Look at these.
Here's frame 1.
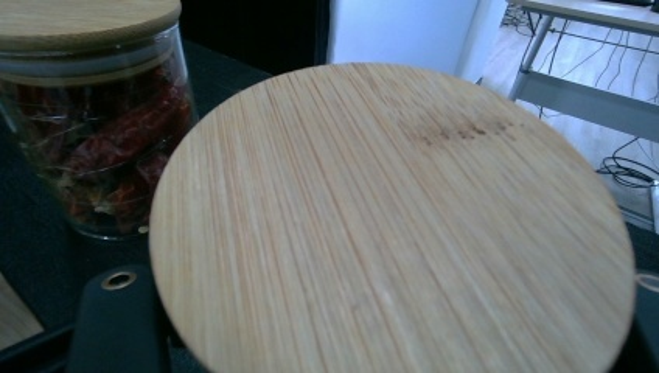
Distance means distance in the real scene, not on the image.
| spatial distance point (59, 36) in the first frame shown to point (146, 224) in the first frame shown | 0.078 m. |
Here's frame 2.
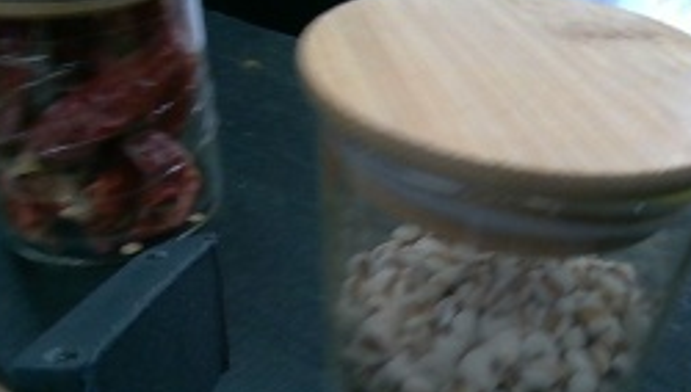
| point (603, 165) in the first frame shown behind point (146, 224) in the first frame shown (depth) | 1.571 m. |
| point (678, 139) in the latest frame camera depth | 0.078 m. |
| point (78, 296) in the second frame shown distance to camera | 0.163 m. |
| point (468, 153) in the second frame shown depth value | 0.075 m. |
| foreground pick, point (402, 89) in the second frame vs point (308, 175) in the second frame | Point (402, 89) in the second frame. |
